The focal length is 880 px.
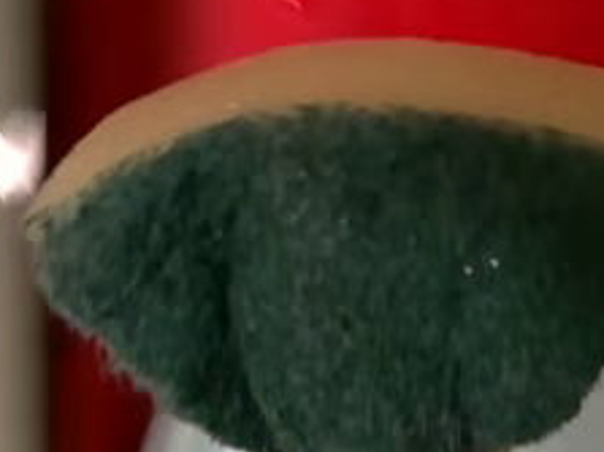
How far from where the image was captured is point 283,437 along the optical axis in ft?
0.253

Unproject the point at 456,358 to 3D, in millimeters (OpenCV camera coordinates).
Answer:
(13, 11, 75)

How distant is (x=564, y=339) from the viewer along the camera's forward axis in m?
0.074

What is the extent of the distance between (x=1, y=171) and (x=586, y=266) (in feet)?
0.452

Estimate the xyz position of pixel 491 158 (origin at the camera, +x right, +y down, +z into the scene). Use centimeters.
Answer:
(1.6, -0.6, 7.2)

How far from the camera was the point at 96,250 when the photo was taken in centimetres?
7.7

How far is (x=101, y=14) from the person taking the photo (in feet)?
0.582

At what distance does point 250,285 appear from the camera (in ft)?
0.246

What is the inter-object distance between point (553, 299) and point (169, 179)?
0.112 feet

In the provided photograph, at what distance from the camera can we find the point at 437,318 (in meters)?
0.074

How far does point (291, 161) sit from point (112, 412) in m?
0.128

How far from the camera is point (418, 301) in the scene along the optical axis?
74 millimetres

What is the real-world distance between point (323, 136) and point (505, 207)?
1.6cm

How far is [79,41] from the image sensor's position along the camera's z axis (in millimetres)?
178

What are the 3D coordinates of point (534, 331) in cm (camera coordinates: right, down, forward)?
(2.0, 0.9, 7.4)

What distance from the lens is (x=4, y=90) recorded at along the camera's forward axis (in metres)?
0.180

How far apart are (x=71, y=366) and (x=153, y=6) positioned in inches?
2.95

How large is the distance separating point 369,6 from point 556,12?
3.8 cm
